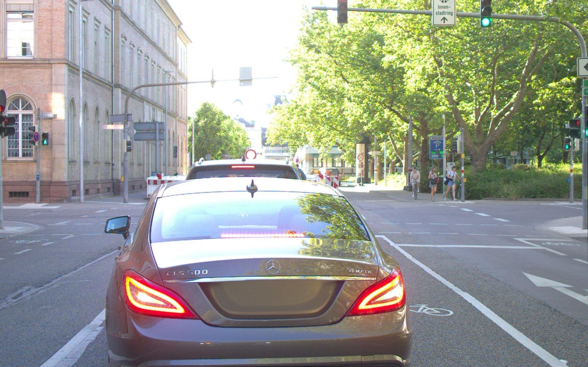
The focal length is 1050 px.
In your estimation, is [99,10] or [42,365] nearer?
[42,365]

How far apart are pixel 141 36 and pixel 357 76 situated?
55.4ft

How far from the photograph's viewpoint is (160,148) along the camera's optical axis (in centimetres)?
6975

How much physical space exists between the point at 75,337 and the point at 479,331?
12.2ft

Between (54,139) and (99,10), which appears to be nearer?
(54,139)

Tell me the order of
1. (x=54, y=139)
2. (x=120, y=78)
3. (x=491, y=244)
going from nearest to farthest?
(x=491, y=244), (x=54, y=139), (x=120, y=78)

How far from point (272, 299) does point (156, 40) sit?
6411 centimetres

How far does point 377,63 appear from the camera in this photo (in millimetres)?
66754

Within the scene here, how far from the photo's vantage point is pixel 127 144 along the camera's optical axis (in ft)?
186

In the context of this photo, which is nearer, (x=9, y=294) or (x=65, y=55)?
(x=9, y=294)

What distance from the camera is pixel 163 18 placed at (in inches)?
2856

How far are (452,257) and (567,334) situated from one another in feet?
28.1

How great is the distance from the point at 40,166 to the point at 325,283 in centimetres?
4011

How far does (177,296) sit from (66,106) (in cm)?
3974

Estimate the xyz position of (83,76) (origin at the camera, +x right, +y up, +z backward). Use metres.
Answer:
(-9.22, 4.55, -46.46)

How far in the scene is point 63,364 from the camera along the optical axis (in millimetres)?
8204

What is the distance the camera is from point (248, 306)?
5.69m

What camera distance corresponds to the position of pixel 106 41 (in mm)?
52759

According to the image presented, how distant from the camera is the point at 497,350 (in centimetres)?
890

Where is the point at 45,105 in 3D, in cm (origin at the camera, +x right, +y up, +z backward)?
(-1041, 310, -4435)

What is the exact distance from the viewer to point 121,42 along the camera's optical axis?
56240 mm

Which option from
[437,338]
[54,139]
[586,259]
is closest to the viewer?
[437,338]

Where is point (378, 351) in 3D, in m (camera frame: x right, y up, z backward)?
(0.47, -0.94, -5.75)
